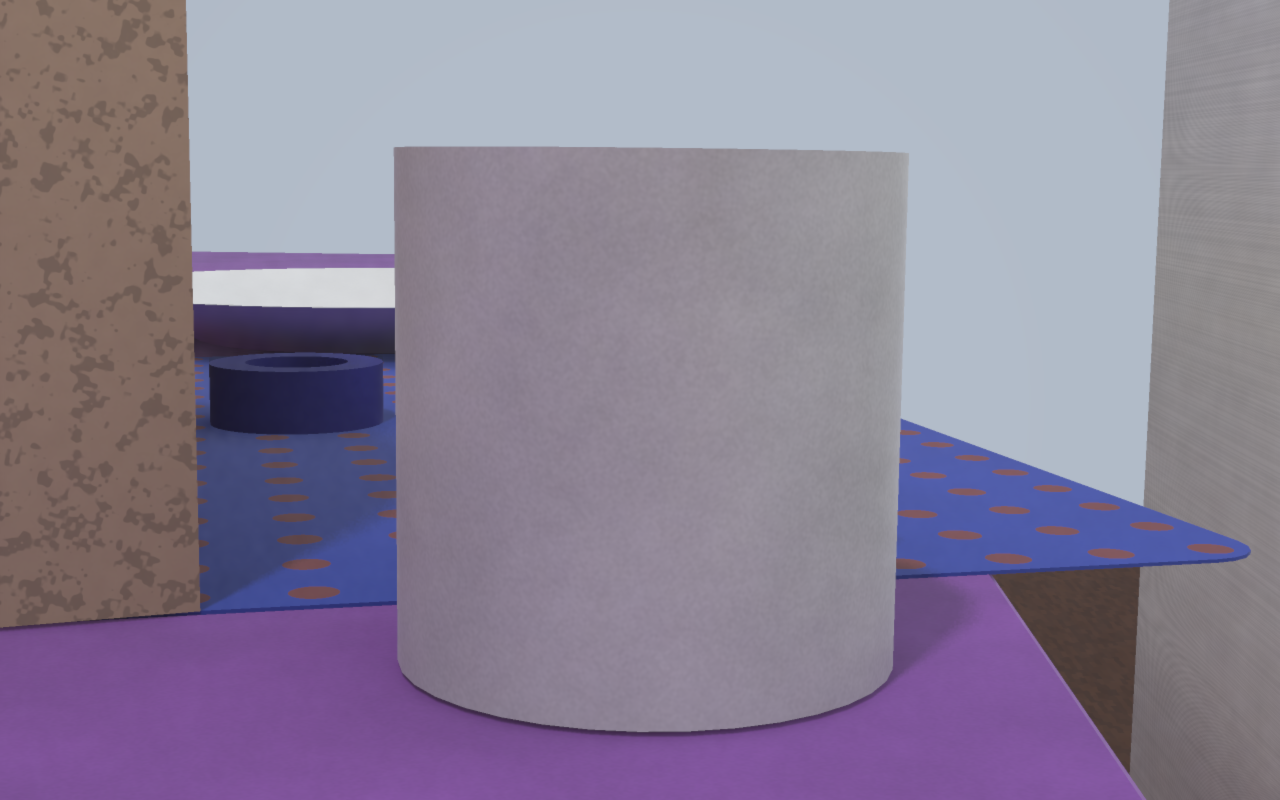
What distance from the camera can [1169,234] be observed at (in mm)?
1530

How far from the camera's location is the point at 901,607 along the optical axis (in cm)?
32.4

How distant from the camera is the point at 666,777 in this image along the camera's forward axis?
232 millimetres

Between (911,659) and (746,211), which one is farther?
(911,659)

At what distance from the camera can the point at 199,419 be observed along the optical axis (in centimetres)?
54.5

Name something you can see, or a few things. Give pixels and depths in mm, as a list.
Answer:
- mug [648, 430]: 242 mm

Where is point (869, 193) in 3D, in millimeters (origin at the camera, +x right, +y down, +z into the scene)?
(34, -30, 253)

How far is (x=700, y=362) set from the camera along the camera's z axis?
24.1 centimetres

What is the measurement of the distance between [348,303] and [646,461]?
26.94 inches

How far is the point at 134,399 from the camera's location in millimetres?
303

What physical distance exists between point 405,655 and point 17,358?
0.286 ft

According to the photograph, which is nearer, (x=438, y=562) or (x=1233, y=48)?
(x=438, y=562)

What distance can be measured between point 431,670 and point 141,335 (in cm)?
8.6

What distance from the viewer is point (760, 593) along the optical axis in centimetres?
24.9

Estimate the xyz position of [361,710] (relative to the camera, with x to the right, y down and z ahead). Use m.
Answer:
(-0.042, 0.047, 0.259)

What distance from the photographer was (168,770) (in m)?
0.232

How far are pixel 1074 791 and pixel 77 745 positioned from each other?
5.42 inches

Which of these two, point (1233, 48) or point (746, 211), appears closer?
point (746, 211)
